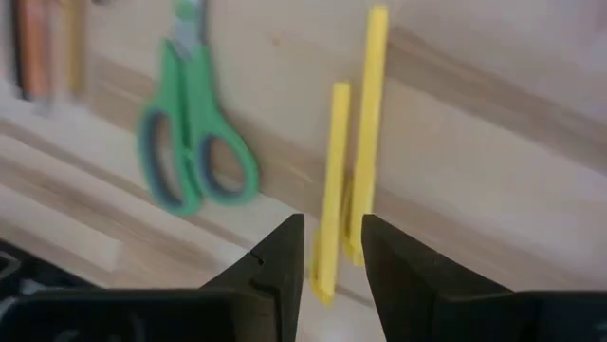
If the green-handled scissors gets towed away from the middle of the image, which side goes first, right or left?
Left.

In a list sorted by increasing x-coordinate, would an object exactly at the image centre come after or before the green-handled scissors?
After.

